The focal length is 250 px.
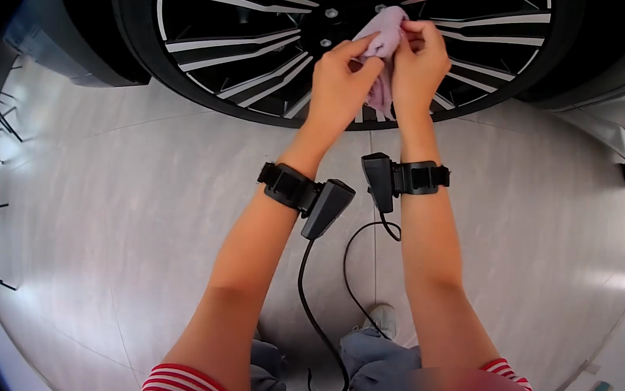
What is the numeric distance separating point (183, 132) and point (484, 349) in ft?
2.45

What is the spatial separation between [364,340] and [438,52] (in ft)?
1.57

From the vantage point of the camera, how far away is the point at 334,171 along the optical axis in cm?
59.4

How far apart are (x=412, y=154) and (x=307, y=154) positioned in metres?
0.11

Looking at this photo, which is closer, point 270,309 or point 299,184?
point 299,184

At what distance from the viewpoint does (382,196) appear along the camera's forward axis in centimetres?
28.0

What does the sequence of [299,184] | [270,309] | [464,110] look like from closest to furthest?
[299,184] < [464,110] < [270,309]

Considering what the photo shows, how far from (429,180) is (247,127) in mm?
475

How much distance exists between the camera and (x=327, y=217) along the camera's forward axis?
0.847 ft

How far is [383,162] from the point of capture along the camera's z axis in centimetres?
26.4

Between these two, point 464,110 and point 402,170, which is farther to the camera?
point 464,110

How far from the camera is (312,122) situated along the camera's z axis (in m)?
0.24

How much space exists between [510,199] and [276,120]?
753 millimetres

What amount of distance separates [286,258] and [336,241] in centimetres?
12.6

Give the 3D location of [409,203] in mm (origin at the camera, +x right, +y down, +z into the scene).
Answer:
(115, 9, 276)

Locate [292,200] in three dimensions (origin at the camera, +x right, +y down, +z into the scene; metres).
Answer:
(-0.020, 0.005, 0.247)

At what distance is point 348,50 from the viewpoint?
221 millimetres

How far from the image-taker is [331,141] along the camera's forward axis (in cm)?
23.9

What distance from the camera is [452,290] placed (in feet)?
0.72

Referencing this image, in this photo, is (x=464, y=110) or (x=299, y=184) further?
(x=464, y=110)

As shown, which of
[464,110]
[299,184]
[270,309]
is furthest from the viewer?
[270,309]

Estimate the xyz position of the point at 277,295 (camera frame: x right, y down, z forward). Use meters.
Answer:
(-0.087, 0.237, 0.548)

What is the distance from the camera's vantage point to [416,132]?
241 millimetres
